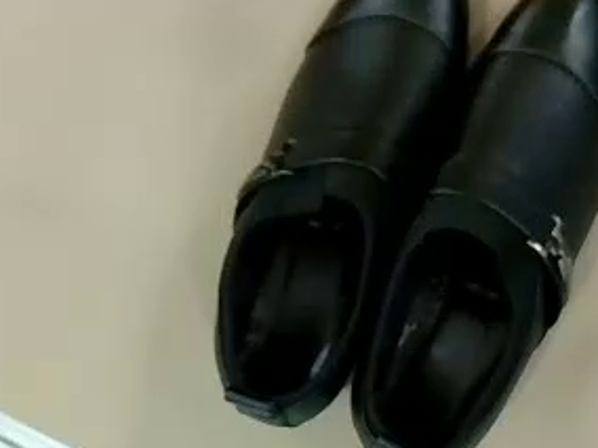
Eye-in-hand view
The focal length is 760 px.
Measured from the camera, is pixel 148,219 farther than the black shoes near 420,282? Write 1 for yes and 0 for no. 1
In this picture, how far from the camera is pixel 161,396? About 0.432 m
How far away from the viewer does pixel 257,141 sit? About 0.431 m
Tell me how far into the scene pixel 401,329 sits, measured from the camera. About 0.314 m
